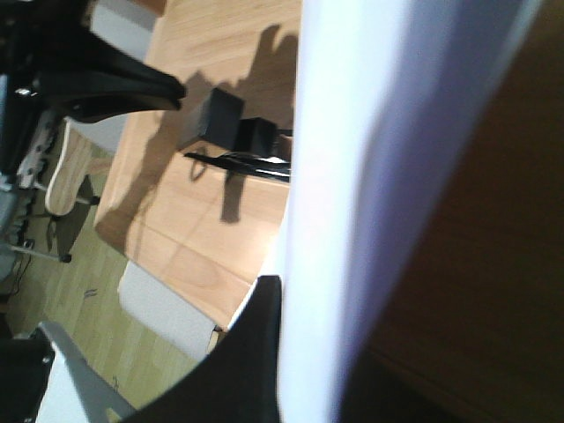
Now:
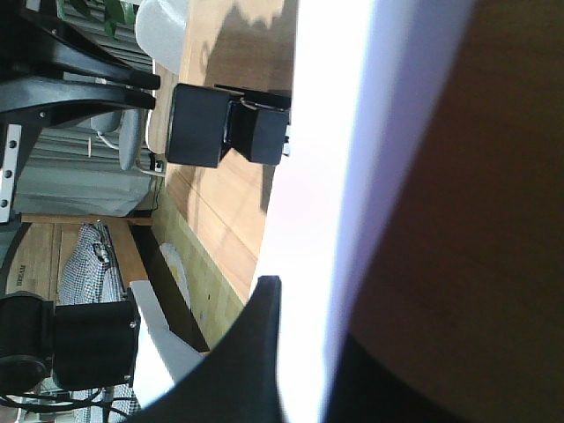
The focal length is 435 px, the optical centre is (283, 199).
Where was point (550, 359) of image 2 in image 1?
[451, 250]
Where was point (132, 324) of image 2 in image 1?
[45, 359]
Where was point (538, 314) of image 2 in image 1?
[443, 226]
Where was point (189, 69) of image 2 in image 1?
[139, 120]
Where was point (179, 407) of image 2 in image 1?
on the gripper
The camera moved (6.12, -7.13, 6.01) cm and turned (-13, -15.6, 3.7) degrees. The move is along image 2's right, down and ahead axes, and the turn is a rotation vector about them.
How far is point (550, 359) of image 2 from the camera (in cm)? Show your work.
Same point in image 1: (451, 250)
Lens distortion: small
Without the rotation = (451, 250) rotated by (13, 15.6, -3.7) degrees = (608, 133)
Disparity in y = 133 − 359 = -226 px
Pixels from centre = 133 − 199 = -66 px
Depth = (focal length × move down − pixels from centre × move ahead) ÷ disparity = (435 × (-7.13) − (-66) × 6.01) ÷ (-226) = (-3101.55 − (-396.66)) ÷ (-226) = -2704.89 ÷ (-226) = 12.0 cm
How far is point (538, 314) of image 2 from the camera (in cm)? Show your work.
Same point in image 1: (443, 226)
Lens distortion: small
Without the rotation = (443, 226) rotated by (13, 15.6, -3.7) degrees = (599, 106)
Disparity in y = 106 − 314 = -208 px
Pixels from centre = 106 − 199 = -93 px
Depth = (focal length × move down − pixels from centre × move ahead) ÷ disparity = (435 × (-7.13) − (-93) × 6.01) ÷ (-208) = (-3101.55 − (-558.93)) ÷ (-208) = -2542.62 ÷ (-208) = 12.2 cm
